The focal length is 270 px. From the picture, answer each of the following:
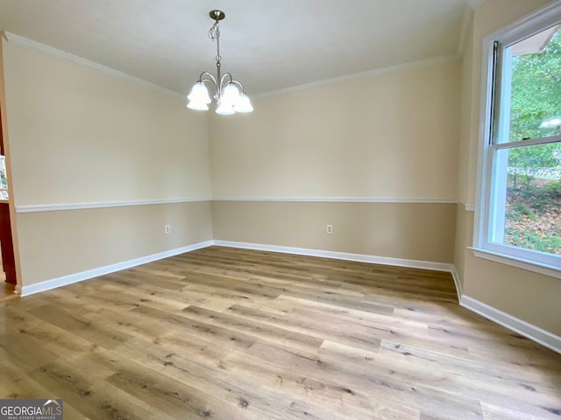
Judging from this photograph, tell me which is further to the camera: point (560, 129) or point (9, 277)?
point (9, 277)

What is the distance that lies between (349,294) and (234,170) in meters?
2.92

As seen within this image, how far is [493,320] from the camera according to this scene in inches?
83.0

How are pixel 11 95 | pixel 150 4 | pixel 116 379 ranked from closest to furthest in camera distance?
pixel 116 379
pixel 150 4
pixel 11 95

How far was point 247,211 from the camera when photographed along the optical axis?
466cm

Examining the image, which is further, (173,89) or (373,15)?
(173,89)

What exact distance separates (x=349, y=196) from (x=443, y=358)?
239 cm

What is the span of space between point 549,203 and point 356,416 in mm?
1861

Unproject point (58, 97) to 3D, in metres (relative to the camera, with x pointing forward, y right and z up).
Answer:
(2.94, -2.39, 1.21)

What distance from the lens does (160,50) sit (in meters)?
2.89

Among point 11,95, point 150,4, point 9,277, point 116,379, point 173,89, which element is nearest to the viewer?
point 116,379

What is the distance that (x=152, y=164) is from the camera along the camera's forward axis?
3.95 meters

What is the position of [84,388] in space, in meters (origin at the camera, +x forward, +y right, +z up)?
(1.47, -1.05, -0.96)

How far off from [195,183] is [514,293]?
4.28 m

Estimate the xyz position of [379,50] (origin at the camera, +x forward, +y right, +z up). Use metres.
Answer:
(2.98, 1.09, 1.75)

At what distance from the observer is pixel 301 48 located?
291 cm

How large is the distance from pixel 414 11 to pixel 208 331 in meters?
3.09

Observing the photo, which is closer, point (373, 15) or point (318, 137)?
point (373, 15)

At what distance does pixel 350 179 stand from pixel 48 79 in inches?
143

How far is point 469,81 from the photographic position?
2.48 meters

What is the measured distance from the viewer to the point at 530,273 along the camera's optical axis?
1.87 m

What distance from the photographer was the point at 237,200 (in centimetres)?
473

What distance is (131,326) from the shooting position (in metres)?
2.11
